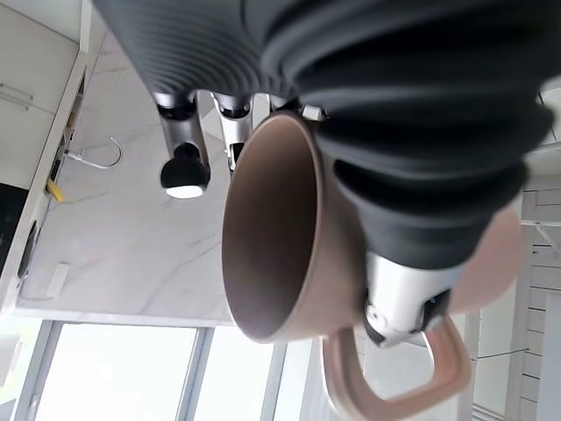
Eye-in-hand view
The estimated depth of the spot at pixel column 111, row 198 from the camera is 49.8 inches.
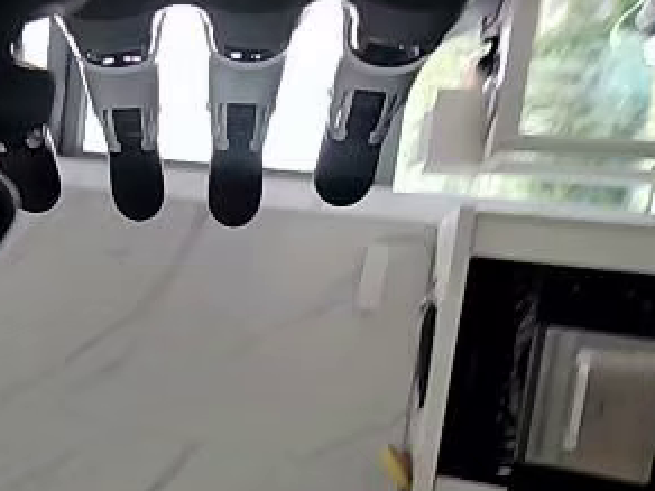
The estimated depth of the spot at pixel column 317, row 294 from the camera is 61.4 inches.
